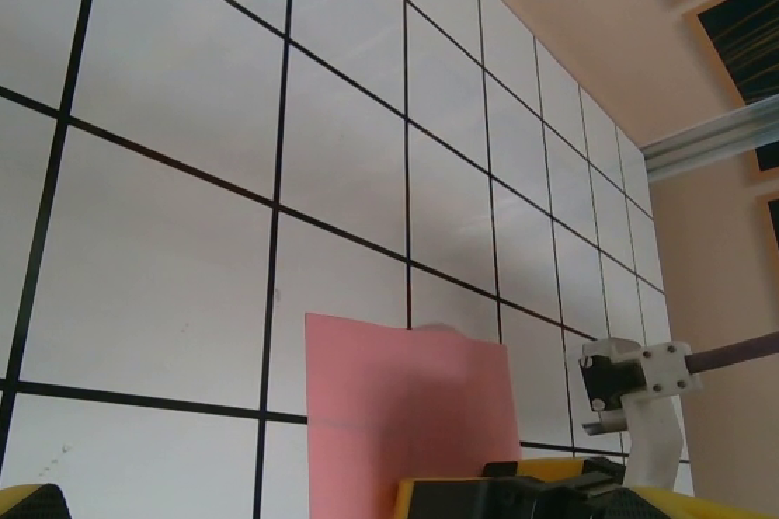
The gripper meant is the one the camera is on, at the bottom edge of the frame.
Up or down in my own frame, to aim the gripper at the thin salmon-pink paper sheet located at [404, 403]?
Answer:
down
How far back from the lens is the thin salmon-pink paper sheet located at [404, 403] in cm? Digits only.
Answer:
30.5
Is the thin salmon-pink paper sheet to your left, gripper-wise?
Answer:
No
